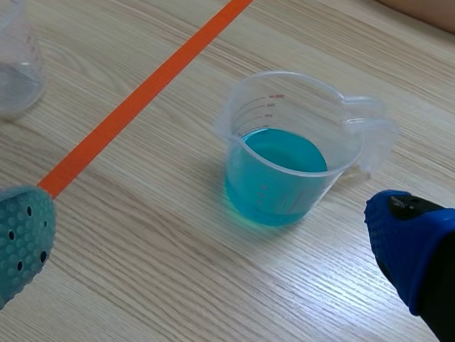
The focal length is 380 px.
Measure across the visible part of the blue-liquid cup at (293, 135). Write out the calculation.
Real size ~ 9.5 cm
Edge pixels: (253, 75), (329, 188)
Apparent size = sqrt((329 - 253)**2 + (188 - 75)**2) = 136 px
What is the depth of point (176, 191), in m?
0.320
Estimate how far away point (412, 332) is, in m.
0.288
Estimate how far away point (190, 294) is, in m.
0.281
